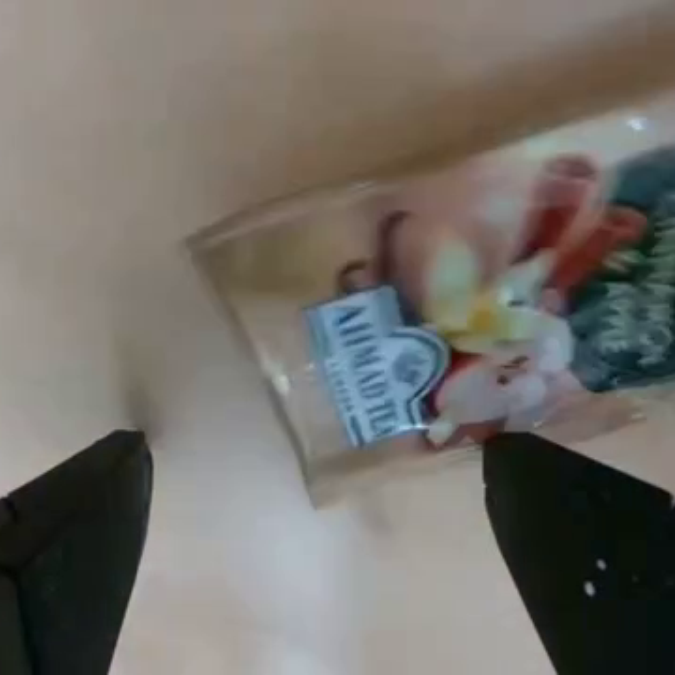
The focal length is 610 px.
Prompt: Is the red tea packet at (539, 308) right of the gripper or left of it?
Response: right

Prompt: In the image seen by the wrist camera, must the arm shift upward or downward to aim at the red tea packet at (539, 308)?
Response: up

